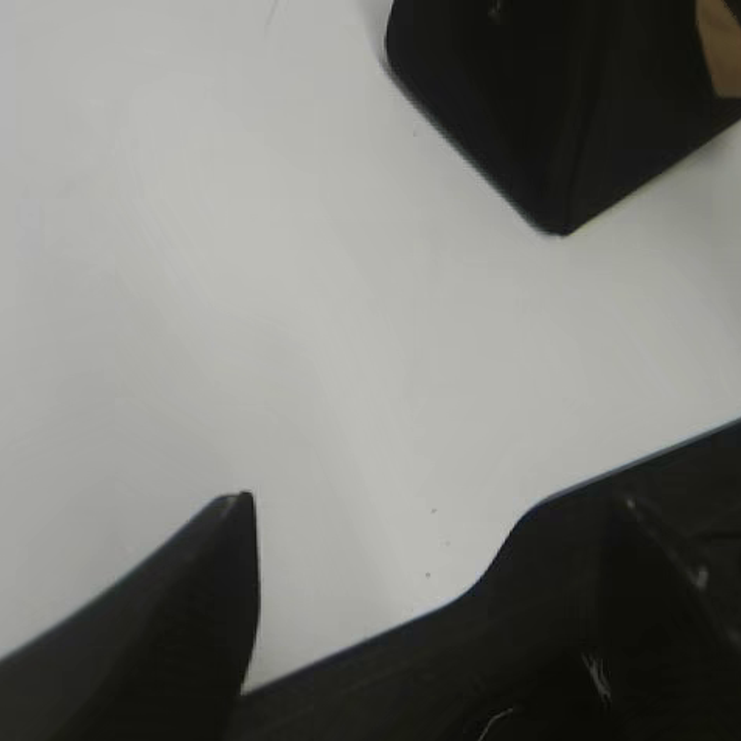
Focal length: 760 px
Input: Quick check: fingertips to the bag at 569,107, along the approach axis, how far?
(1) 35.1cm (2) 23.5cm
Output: (2)
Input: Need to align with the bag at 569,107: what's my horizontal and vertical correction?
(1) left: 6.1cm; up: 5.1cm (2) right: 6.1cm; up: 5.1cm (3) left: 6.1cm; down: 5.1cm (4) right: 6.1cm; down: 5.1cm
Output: (2)
